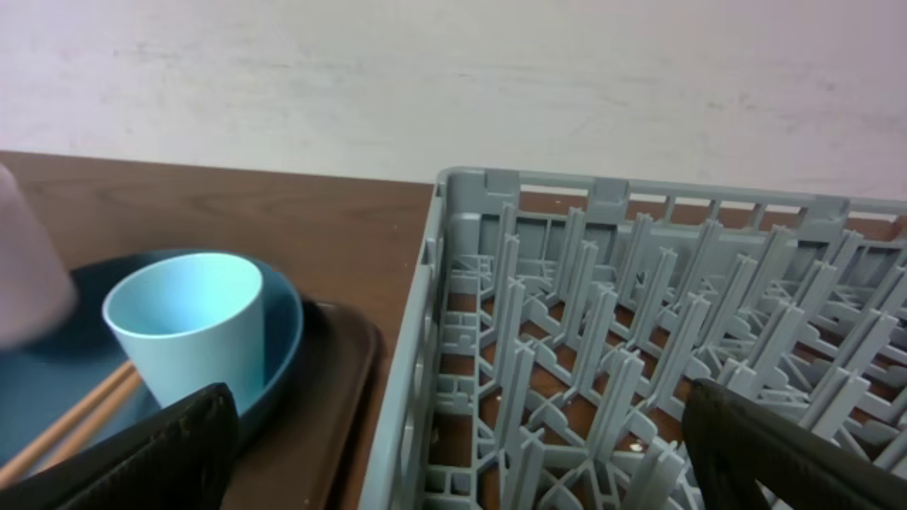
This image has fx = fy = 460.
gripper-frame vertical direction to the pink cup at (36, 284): down
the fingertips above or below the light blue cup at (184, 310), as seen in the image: below
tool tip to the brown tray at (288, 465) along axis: 11.0 cm
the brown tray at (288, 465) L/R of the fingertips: left
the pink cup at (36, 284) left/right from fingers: left by 25.5 cm
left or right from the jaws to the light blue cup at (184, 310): left
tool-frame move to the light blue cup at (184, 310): left by 15.9 cm / down by 7.4 cm / forward by 16.1 cm
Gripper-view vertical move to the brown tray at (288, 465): down
